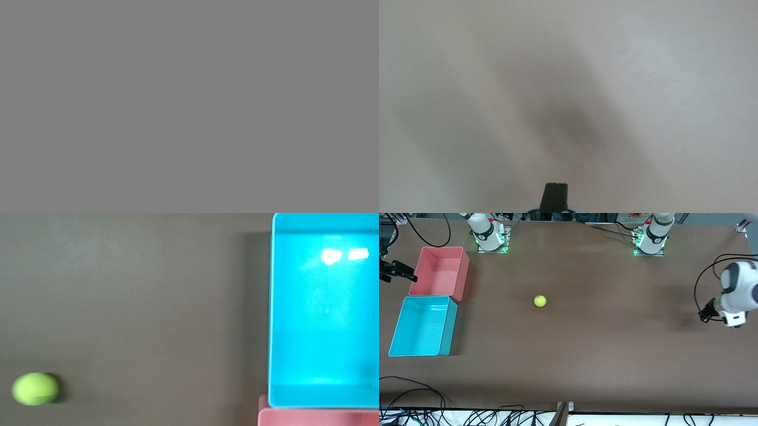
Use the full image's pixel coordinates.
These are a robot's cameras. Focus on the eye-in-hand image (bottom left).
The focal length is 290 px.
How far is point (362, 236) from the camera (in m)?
0.53
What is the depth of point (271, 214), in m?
0.52
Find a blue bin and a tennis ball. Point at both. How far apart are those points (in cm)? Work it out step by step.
Blue bin: at (345, 305), depth ≈ 55.5 cm
Tennis ball: at (36, 388), depth ≈ 56.2 cm
Difference across the image ≈ 62.5 cm
Depth difference = 56.2 - 55.5 = 0.7 cm
Total distance = √(difference across the image² + depth difference²) = √(62.5² + 0.7²) = 62.5 cm
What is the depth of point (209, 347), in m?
0.58
